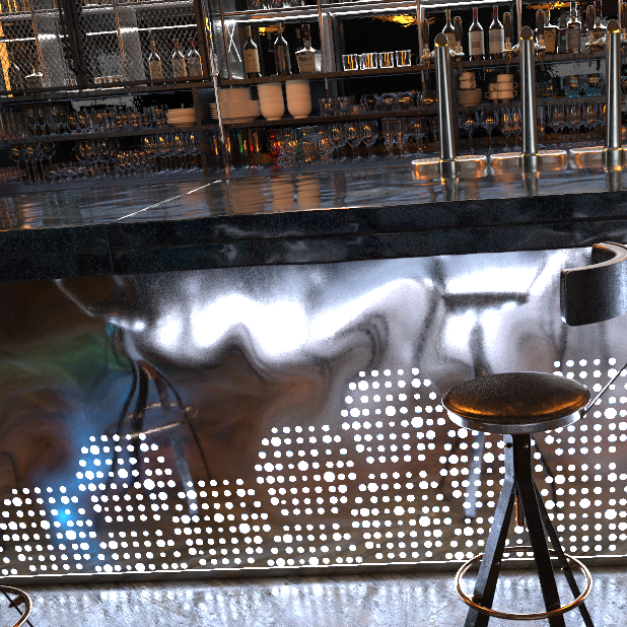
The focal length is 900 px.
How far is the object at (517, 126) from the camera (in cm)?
542.0
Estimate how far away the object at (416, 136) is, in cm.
551.6
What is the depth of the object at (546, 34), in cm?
523.9
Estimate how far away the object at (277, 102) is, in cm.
531.8
